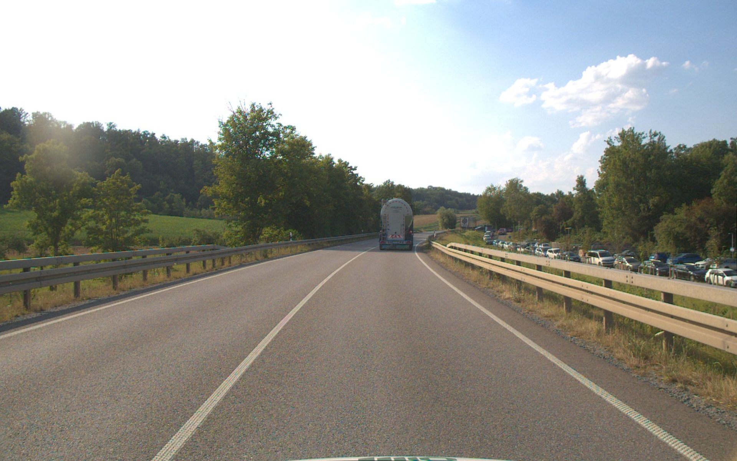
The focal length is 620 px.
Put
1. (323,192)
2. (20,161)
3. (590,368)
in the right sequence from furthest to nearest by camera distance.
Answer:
(20,161) → (323,192) → (590,368)

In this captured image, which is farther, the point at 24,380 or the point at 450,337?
the point at 450,337

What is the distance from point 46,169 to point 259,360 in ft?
264

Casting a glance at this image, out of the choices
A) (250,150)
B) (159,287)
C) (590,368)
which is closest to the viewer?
(590,368)

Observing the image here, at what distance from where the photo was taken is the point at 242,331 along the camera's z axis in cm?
898

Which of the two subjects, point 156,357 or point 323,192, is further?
point 323,192

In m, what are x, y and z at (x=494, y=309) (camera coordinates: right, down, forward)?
(2.29, 1.51, 11.81)

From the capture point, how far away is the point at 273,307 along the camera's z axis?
11775 mm

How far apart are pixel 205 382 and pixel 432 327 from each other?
14.3 ft

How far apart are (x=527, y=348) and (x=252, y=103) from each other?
52745 millimetres

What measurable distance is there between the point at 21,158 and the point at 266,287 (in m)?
77.4

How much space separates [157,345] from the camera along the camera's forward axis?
7.74m

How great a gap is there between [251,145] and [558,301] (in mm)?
45480

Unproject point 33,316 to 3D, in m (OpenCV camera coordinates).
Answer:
(-5.62, 1.42, 10.23)

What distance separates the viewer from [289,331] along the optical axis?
8.93 meters

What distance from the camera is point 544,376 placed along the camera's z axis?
6425mm

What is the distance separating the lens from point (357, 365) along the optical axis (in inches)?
269

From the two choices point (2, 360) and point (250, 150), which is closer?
point (2, 360)

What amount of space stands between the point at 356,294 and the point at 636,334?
7.35 metres

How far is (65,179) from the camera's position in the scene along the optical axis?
256ft

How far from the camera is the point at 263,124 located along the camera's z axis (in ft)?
188

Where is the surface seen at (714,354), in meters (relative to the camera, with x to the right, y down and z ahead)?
(4.32, 1.54, 7.87)

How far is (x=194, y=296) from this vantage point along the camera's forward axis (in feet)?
44.7
